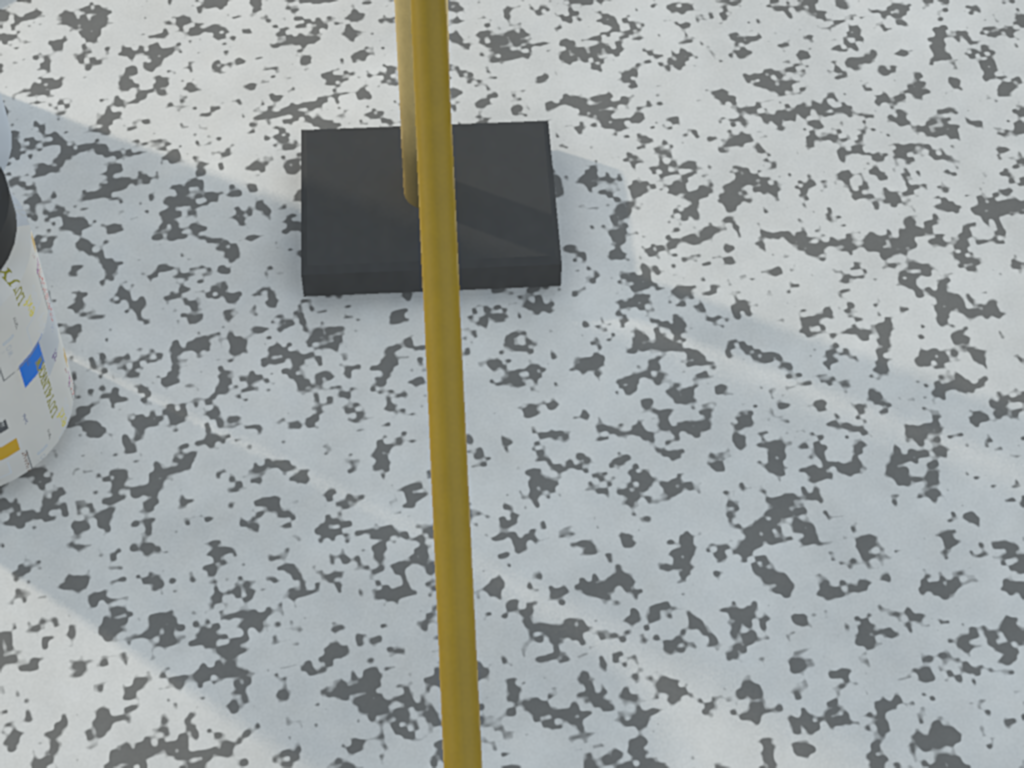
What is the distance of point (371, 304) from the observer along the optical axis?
658 mm

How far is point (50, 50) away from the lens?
0.72m

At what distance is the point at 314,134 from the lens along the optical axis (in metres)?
0.68

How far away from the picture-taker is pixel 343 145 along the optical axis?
0.68 m

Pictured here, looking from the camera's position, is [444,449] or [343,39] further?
[343,39]

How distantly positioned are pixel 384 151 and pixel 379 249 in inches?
1.63

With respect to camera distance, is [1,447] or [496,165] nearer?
[1,447]

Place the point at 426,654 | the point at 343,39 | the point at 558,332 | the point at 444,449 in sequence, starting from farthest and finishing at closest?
the point at 343,39 → the point at 558,332 → the point at 426,654 → the point at 444,449

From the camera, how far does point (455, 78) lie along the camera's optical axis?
71.7 cm

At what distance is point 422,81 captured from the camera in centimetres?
36.2

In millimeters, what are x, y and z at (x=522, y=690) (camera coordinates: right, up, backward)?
(3, -85, -578)

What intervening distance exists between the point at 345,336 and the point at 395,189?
0.05 m

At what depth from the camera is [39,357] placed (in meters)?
0.59

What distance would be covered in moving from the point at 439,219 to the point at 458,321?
0.059 ft

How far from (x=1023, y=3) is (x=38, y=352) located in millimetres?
374

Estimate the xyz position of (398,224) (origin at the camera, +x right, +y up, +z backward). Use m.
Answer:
(-0.036, 0.051, -0.658)

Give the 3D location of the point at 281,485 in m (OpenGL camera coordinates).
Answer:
(-0.069, -0.030, -0.618)

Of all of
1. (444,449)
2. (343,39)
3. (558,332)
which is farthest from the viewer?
(343,39)

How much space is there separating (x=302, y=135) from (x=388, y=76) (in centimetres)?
5.0

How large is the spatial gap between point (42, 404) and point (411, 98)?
142 mm

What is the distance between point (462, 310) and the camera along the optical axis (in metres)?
0.66

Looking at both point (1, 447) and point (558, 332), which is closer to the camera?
point (1, 447)

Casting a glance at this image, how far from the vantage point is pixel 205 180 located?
0.69 metres
